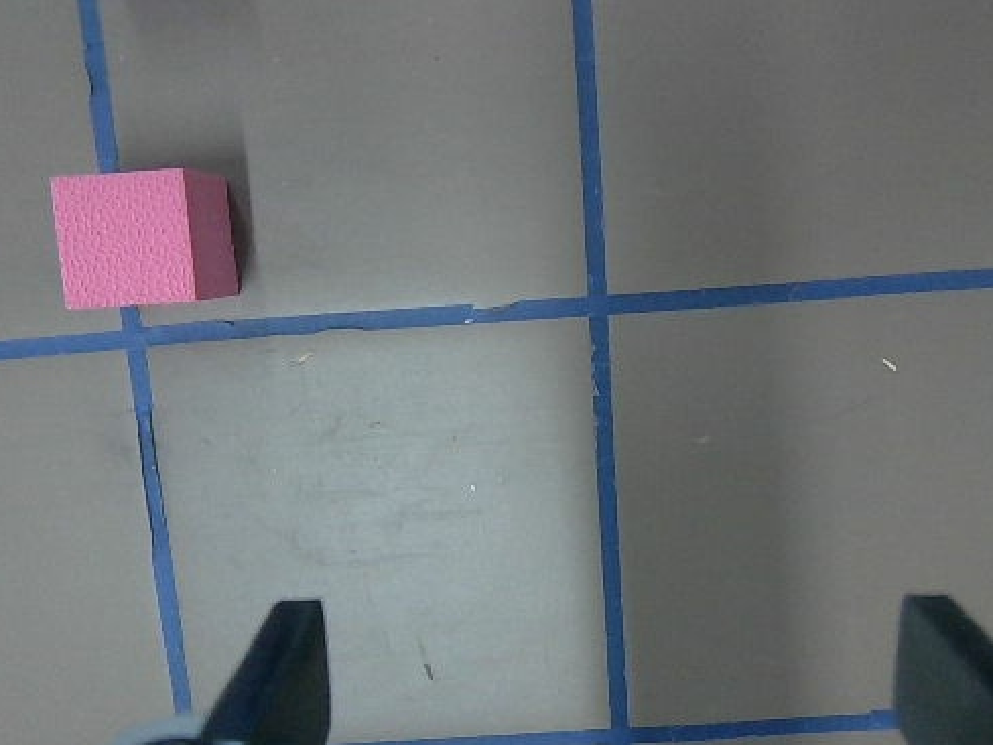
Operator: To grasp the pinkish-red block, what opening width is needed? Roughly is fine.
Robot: 8 centimetres
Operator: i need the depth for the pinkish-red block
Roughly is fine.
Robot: 42 centimetres
